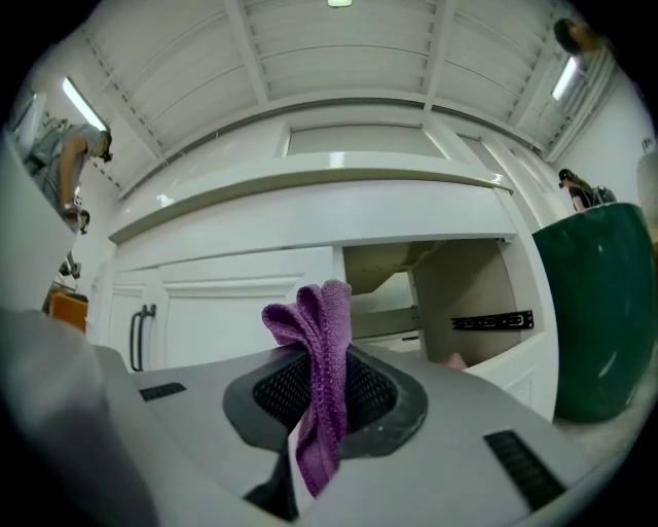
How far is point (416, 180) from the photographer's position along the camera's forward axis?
0.195m

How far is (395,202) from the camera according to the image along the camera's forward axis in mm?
182

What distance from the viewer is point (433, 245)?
1.306ft

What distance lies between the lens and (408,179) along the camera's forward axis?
0.195 metres

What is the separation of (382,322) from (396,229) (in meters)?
0.472

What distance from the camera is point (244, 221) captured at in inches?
7.46

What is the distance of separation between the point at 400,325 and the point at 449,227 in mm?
473

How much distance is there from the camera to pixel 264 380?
5.4cm

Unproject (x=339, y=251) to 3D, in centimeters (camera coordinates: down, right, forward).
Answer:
(-1.4, 1.1, 17.1)

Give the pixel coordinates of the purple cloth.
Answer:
(320, 382)

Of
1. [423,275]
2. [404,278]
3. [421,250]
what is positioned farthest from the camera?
[404,278]

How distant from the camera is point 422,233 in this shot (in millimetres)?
165

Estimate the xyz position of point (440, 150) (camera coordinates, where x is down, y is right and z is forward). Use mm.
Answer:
(-1218, 1187, 1245)

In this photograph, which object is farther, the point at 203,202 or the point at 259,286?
the point at 203,202

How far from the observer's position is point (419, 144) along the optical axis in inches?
51.06

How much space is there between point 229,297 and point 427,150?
1.980 metres

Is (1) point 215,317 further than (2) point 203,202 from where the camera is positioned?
No

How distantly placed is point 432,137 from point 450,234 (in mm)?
2118
